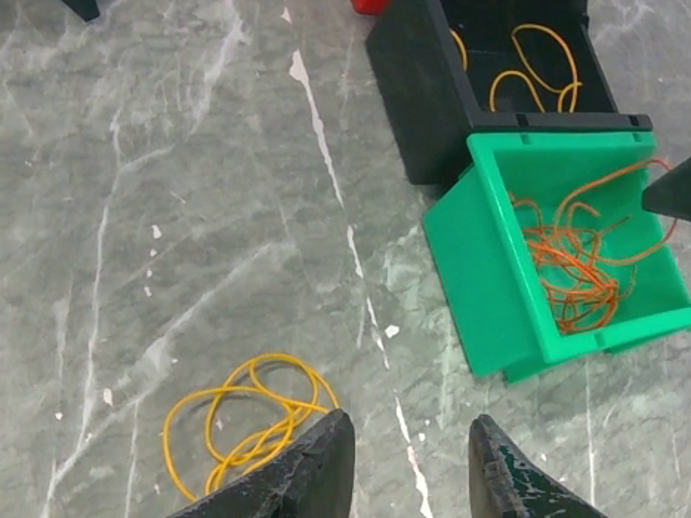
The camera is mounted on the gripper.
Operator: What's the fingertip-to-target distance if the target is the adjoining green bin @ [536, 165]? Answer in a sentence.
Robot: It measures 9.6 in.
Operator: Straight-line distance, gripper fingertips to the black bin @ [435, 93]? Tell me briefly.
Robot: Looks like 9.5 in.
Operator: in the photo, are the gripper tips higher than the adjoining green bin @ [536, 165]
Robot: No.
